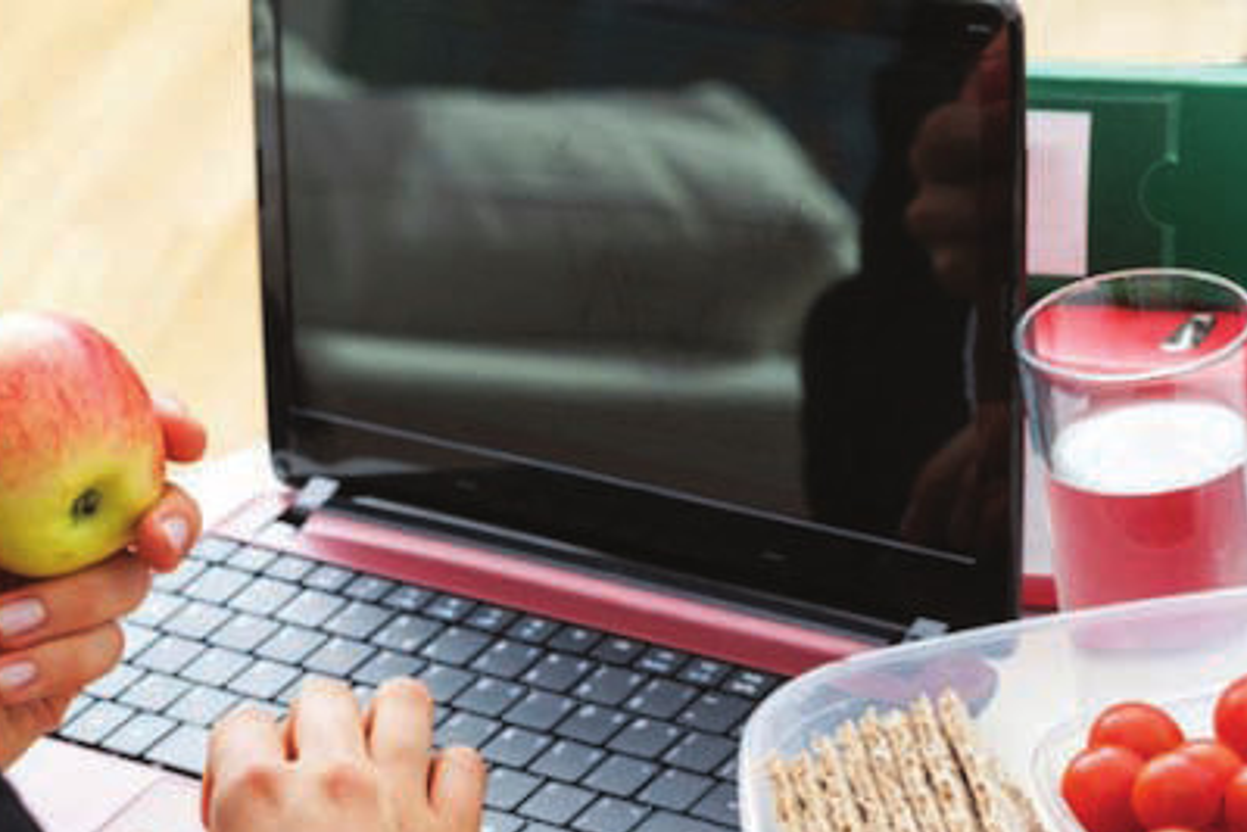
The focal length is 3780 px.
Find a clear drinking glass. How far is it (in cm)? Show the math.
Location: (1148, 434)
Edge pixels: (1133, 272), (1164, 593)
Apparent size = √((1164 - 1133)² + (593 - 272)²) = 322 px
Physical size ≈ 9.9 cm
Distance from the camera = focal length × physical size / apparent size = 3780 × 9.9 / 322 = 116.2 cm
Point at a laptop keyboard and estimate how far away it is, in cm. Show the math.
Location: (497, 693)
Edge pixels: (135, 618), (734, 793)
Apparent size = √((734 - 135)² + (793 - 618)²) = 624 px
Physical size ≈ 20.2 cm
Distance from the camera = focal length × physical size / apparent size = 3780 × 20.2 / 624 = 122.4 cm
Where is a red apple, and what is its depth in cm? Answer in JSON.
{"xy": [38, 444], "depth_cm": 114.2}
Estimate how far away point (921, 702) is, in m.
1.11
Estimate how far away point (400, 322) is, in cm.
131.3
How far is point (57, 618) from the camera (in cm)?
116.5
